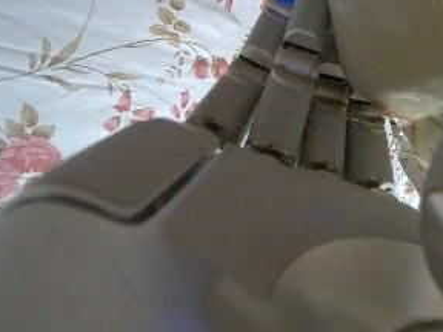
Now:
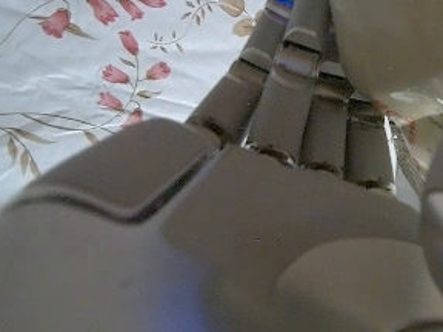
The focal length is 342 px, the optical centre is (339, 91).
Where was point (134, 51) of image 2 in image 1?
out of view
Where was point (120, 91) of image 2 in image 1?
out of view
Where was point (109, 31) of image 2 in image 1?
out of view
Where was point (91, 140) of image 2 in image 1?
out of view
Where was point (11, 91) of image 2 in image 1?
out of view
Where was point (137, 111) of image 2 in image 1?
out of view
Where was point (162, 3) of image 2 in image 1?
out of view
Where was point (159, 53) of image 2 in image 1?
out of view
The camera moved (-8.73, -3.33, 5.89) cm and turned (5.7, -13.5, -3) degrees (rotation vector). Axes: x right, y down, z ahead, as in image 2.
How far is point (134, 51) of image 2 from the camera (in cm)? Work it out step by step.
Match in image 1: out of view, so can't triangulate
Depth ≈ 34.1 cm
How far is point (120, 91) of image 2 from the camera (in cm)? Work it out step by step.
Match in image 1: out of view, so can't triangulate
Depth ≈ 34.7 cm
